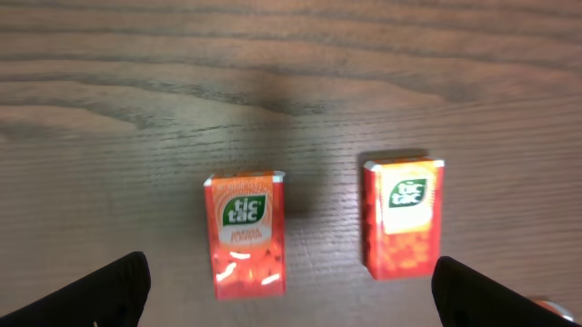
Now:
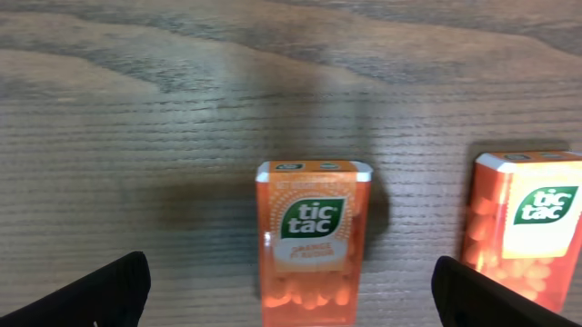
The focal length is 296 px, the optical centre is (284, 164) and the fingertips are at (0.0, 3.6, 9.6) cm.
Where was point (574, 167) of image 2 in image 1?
[421, 165]
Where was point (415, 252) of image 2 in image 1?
[332, 237]
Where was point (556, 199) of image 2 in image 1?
[414, 188]
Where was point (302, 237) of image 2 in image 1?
[238, 224]
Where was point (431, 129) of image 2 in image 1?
[329, 145]
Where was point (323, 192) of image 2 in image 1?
[249, 190]
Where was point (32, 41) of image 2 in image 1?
[49, 99]
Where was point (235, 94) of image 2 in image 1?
[189, 128]
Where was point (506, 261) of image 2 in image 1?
[390, 237]
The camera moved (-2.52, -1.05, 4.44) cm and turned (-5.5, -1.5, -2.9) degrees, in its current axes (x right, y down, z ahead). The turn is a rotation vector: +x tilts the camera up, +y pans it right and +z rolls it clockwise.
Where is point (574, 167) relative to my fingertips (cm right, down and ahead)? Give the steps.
Same point in image 1: (421, 165)
Lens distortion: small
With the camera's turn undone = (421, 165) rotated by (5.5, 1.5, 2.9) degrees = (431, 144)
Parallax in x = 431 - 574 = -143 px
Pixels from centre = 431 - 284 = 147 px
Depth = (focal length * move right - pixels from centre * move ahead) / parallax = (296 * (-2.52) - 147 * 4.44) / (-143) = (-745.92 - 652.68) / (-143) = -1398.6 / (-143) = 9.8 cm
Right of the camera = (x - centre x) * depth / focal length = (574 - 284) * 9.8 / 296 = 9.6 cm
Down from the camera = (y - centre y) * depth / focal length = (167 - 164) * 9.8 / 296 = 0.1 cm
From the fingertips = (right, down, depth) - fingertips = (9.6, 0.1, 9.8) - (0.0, 3.6, 9.6) = (9.6, -3.5, 0.2) cm
Would the fingertips close on that exact spot? no
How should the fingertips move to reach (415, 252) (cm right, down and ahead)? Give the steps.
Same point in image 1: (332, 237)
Lens distortion: small
With the camera's turn undone = (332, 237) rotated by (5.5, 1.5, 2.9) degrees = (336, 210)
Parallax in x = 336 - 415 = -79 px
Pixels from centre = 336 - 284 = 52 px
Depth = (focal length * move right - pixels from centre * move ahead) / parallax = (296 * (-2.52) - 52 * 4.44) / (-79) = (-745.92 - 230.88) / (-79) = -976.8 / (-79) = 12.4 cm
Right of the camera = (x - centre x) * depth / focal length = (415 - 284) * 12.4 / 296 = 5.5 cm
Down from the camera = (y - centre y) * depth / focal length = (252 - 164) * 12.4 / 296 = 3.7 cm
From the fingertips = (right, down, depth) - fingertips = (5.5, 3.7, 12.4) - (0.0, 3.6, 9.6) = (5.5, 0.1, 2.8) cm
Would the fingertips close on that exact spot? no
